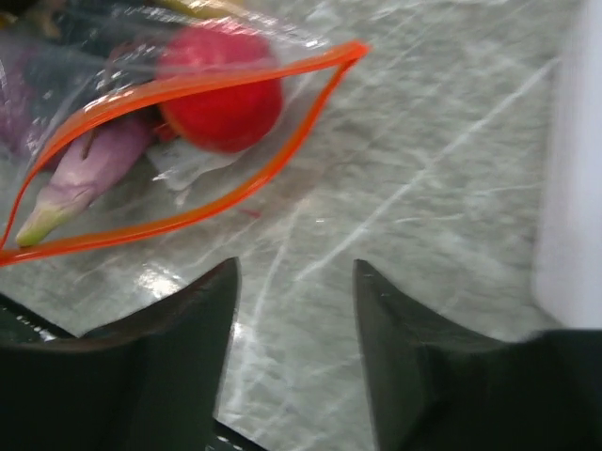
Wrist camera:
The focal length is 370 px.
What length does the purple eggplant at (87, 173) have? about 9.1 centimeters
